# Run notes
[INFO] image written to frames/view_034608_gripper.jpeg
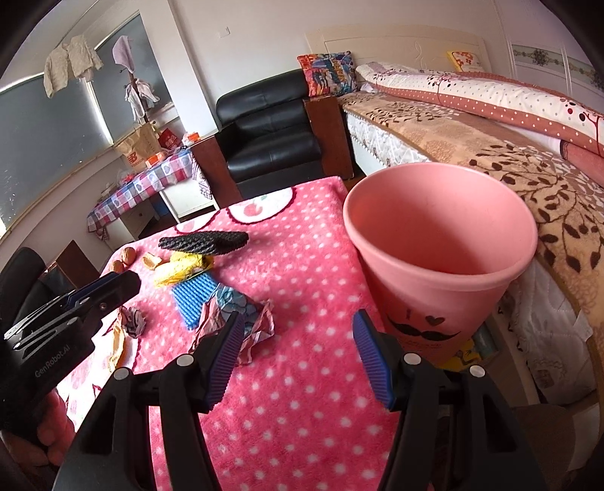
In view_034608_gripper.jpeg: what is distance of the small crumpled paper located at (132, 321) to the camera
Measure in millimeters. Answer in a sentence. The camera is 236 mm from the small crumpled paper located at (132, 321).
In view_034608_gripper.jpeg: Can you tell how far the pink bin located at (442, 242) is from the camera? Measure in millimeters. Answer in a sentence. It's about 328 mm away.
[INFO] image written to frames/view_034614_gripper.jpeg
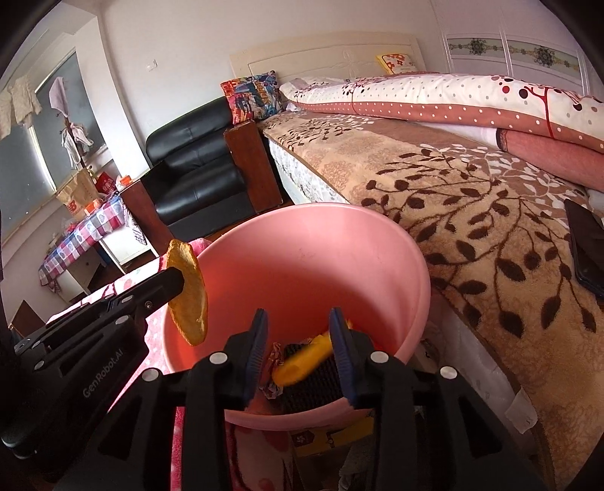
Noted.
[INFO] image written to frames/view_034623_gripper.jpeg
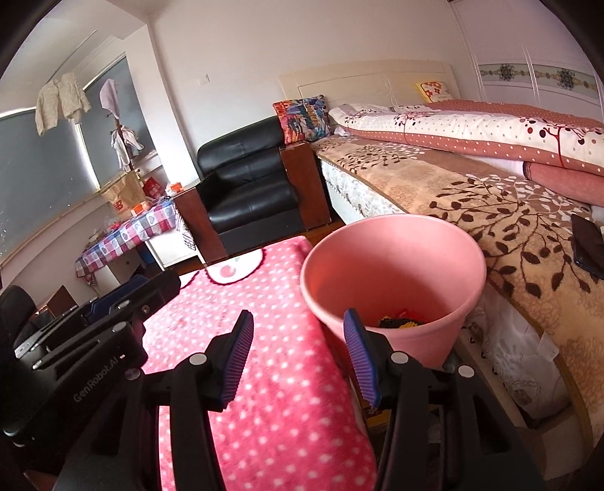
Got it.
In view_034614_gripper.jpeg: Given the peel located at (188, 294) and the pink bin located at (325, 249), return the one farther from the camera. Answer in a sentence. The pink bin is more distant.
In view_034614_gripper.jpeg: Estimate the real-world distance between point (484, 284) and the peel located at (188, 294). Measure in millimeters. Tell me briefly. approx 226 mm
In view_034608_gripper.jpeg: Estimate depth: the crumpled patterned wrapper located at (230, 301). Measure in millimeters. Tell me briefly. 186 mm.
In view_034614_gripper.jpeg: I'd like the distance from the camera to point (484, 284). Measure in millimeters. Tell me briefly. 148 mm, roughly.
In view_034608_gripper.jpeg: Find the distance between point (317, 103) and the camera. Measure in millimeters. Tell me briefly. Around 1058 mm.
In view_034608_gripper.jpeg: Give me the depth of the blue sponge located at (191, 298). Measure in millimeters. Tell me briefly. Roughly 248 mm from the viewpoint.
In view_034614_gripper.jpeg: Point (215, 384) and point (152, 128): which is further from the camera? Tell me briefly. Point (152, 128), by depth.
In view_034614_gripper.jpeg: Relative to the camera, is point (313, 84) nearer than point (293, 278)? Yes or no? no
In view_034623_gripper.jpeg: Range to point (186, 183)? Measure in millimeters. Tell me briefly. Around 1798 mm.
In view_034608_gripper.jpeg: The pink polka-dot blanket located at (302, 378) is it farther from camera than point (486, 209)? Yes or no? no
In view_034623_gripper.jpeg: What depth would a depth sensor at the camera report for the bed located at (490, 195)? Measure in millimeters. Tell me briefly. Approximately 305 mm.
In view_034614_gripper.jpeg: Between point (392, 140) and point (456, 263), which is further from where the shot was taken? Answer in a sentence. That's point (392, 140).
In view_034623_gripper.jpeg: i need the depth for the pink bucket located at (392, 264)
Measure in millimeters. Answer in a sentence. I'd estimate 366 mm.
